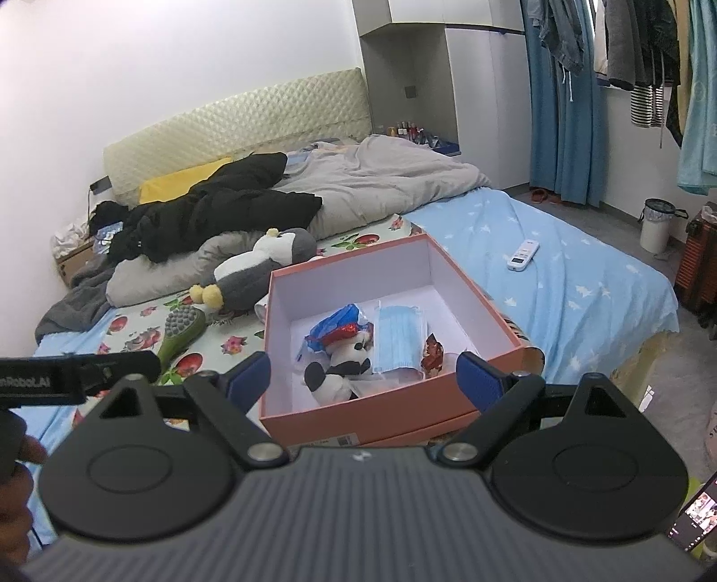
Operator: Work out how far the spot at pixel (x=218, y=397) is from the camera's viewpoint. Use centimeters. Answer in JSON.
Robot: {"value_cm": 8.0}
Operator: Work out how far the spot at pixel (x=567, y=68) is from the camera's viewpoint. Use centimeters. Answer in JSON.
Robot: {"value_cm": 102.8}
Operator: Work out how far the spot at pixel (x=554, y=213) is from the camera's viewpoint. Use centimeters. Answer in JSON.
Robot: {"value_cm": 206.4}
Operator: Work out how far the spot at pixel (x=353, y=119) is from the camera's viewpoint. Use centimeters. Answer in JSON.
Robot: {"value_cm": 207.7}
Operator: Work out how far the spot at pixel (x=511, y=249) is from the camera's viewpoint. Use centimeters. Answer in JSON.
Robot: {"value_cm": 73.9}
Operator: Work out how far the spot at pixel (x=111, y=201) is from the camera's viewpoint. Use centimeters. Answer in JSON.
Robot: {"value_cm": 166.6}
